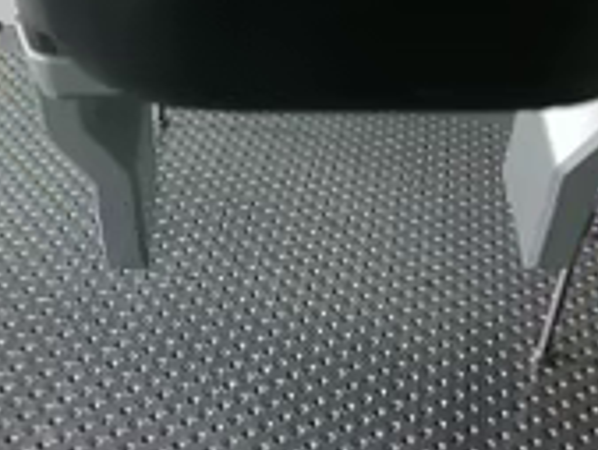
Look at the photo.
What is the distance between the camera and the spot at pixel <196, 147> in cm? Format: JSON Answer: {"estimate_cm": 96.3}
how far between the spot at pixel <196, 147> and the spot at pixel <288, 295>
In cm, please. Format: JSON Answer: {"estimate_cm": 22.2}
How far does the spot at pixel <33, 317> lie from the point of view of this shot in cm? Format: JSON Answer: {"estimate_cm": 74.6}
